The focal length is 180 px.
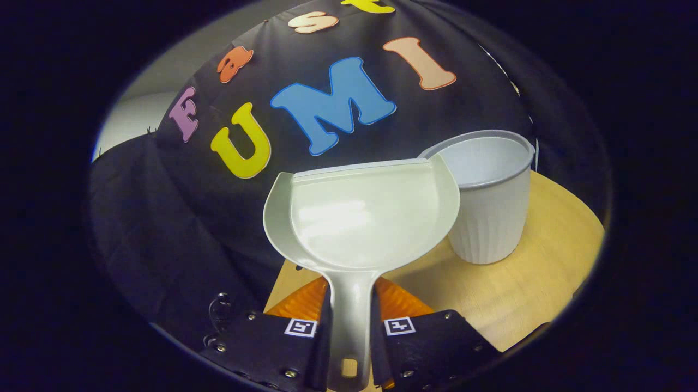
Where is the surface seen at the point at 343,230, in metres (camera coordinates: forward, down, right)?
(0.166, 0.033, -0.007)

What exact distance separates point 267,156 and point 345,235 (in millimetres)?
549

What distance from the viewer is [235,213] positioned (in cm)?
67.3

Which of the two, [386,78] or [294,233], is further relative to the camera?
[386,78]

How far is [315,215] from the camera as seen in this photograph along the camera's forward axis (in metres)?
0.180

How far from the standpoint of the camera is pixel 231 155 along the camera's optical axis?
55.0 cm

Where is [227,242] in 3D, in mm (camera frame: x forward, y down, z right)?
(746, 258, -658)

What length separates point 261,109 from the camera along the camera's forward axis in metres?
0.476

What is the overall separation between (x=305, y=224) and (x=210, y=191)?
29.26 inches

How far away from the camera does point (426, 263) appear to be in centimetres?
36.6

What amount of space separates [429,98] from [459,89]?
16.4cm

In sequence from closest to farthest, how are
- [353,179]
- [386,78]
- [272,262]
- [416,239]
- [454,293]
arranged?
[416,239], [353,179], [454,293], [386,78], [272,262]

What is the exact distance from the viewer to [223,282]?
1.838ft

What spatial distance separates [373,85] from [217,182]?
0.754 meters

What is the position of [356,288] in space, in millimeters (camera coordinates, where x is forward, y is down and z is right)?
(110, 71, 4)

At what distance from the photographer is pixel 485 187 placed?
16.9 cm

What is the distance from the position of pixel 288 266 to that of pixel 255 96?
788 mm

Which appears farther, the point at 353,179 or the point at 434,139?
the point at 434,139

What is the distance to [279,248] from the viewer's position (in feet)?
0.456

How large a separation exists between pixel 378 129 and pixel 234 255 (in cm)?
95.0

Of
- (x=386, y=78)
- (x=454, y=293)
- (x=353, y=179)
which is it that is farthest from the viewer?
(x=386, y=78)

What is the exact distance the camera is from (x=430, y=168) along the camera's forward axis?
0.574ft
